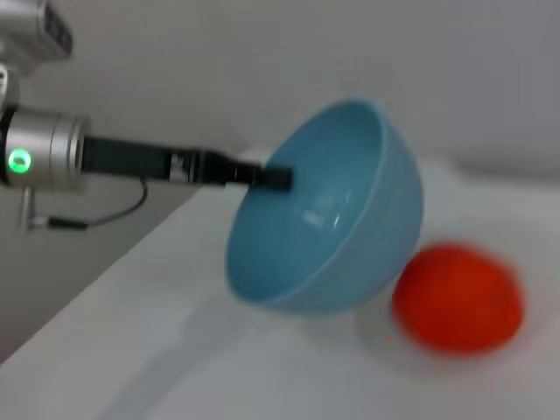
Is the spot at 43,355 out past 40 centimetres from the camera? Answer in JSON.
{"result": true}
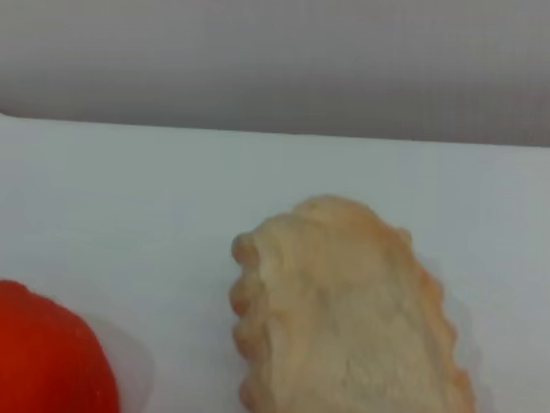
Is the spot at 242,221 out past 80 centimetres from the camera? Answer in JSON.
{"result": false}
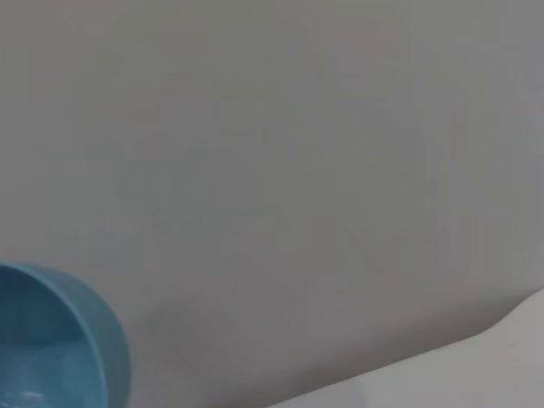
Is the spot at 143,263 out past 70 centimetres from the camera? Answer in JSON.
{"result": false}
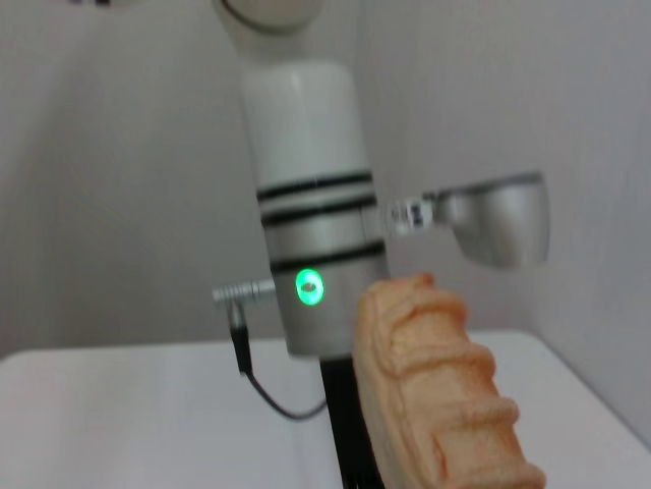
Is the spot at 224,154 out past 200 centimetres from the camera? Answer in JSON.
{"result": false}
